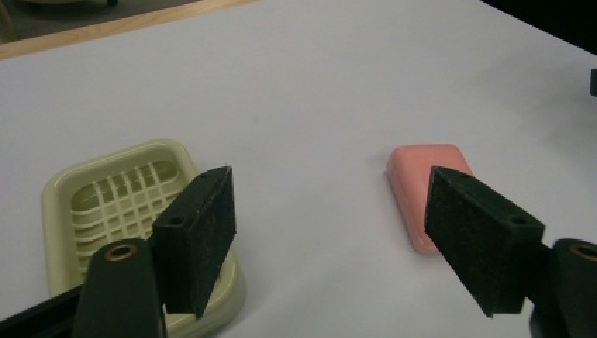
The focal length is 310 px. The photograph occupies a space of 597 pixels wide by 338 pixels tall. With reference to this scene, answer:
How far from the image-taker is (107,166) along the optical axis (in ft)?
0.644

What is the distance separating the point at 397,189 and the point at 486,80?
204 mm

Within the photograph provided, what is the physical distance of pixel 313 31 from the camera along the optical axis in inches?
14.37

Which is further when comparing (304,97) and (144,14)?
(144,14)

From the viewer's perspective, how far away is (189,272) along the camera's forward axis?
6.9 cm

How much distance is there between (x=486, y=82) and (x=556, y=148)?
0.097 metres

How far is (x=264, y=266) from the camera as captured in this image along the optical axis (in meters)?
0.192

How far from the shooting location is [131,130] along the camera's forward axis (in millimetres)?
254

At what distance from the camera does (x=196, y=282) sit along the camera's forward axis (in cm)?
7.1

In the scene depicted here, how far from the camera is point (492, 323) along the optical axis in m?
0.179

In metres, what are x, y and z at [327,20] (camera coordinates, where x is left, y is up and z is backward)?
(-0.036, 0.188, -0.384)

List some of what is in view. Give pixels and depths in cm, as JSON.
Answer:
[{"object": "dish", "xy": [106, 197], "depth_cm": 19.7}, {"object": "soap", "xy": [418, 185], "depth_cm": 20.4}]

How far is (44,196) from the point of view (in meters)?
0.176

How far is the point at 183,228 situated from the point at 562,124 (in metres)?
0.363

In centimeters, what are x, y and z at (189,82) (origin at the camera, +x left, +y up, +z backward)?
(10.6, 8.4, -29.5)

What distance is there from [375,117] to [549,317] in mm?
235

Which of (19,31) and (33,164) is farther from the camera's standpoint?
(19,31)
